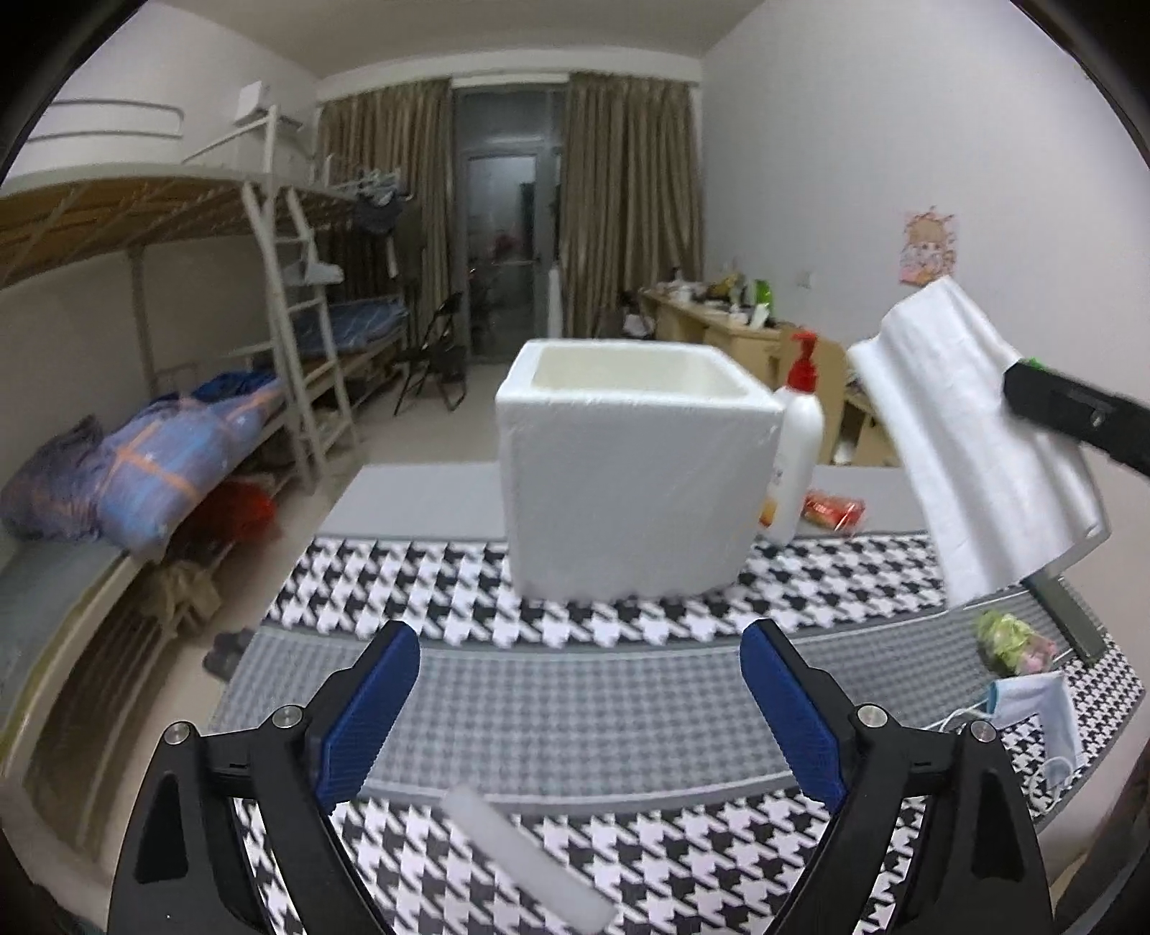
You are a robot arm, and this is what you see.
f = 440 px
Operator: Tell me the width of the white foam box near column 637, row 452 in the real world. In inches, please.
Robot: Somewhere near 6.8 in.
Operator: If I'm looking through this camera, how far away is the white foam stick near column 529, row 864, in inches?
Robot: Approximately 6.4 in.
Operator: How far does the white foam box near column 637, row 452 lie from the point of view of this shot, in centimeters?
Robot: It's about 26.4 cm away.
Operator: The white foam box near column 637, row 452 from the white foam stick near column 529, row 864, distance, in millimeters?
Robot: About 239 mm, straight-line.
